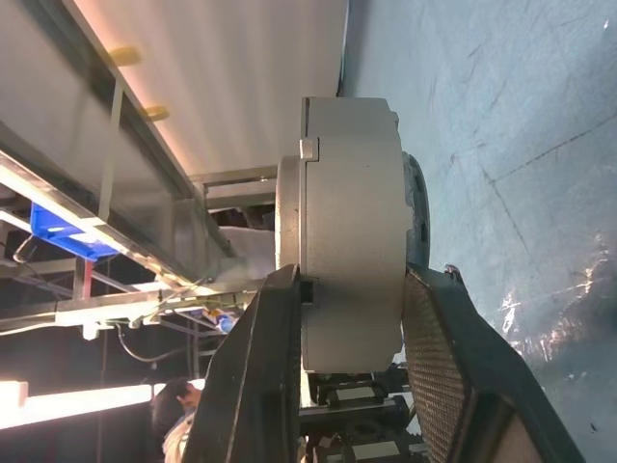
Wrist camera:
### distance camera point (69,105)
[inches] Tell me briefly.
Along the camera's viewing axis, point (69,105) is 19.0 inches out.

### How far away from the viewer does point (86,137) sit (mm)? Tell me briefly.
Point (86,137) has a depth from the camera of 509 millimeters.

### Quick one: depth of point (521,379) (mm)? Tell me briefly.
In this image, the depth of point (521,379) is roughly 62 millimeters.

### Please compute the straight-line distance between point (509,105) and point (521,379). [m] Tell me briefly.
Point (509,105) and point (521,379) are 0.190 meters apart.

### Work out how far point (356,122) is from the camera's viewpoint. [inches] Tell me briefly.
From the viewpoint of this photo, point (356,122) is 4.2 inches away.

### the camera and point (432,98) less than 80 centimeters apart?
Yes

